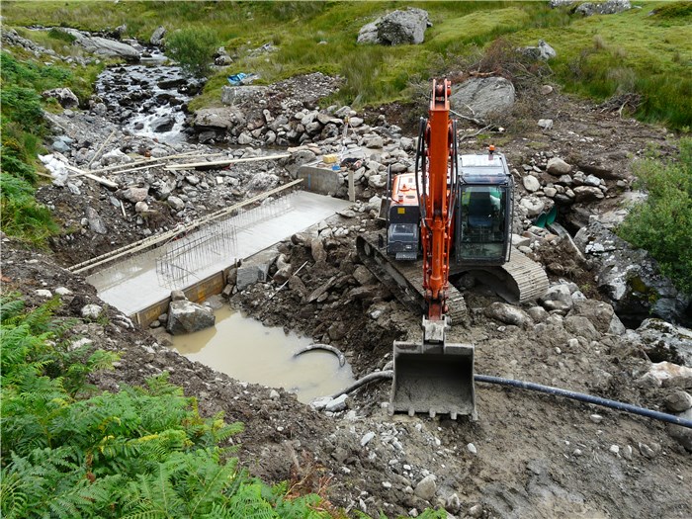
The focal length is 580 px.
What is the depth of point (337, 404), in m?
8.97
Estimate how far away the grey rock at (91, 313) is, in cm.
909.8
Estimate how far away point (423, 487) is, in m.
6.69
